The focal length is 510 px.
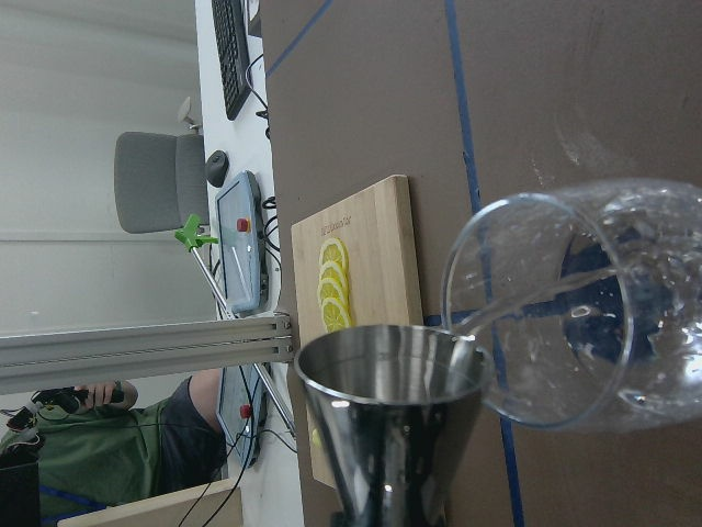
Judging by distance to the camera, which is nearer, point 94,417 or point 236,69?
point 236,69

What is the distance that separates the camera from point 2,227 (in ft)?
7.293

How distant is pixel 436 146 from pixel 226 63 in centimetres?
94.6

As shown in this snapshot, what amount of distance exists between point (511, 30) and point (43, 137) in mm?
2565

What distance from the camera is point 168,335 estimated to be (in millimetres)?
631

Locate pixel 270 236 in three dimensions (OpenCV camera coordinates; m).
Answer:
(-0.165, -0.061, 1.040)

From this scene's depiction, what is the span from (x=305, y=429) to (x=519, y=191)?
1.478 feet

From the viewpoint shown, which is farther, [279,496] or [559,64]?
[279,496]

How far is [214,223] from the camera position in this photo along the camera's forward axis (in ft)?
4.391

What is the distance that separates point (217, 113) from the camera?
4.418 feet

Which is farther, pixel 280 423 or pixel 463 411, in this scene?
pixel 280 423

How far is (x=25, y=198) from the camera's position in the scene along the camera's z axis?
7.516 feet

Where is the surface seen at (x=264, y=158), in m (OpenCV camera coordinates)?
(-0.180, -0.224, 1.061)

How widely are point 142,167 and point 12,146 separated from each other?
0.655 m

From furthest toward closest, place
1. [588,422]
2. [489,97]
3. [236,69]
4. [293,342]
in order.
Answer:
[236,69], [293,342], [489,97], [588,422]

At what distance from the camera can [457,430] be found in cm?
15.1

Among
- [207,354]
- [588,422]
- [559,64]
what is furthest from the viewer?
[207,354]

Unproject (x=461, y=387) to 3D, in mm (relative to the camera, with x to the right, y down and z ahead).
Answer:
(37, 41, 172)

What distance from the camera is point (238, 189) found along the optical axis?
1.121 metres

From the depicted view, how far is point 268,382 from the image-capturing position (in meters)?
1.000

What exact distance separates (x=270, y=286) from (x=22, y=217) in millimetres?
1805

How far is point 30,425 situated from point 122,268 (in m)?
1.447

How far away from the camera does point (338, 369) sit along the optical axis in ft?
0.623
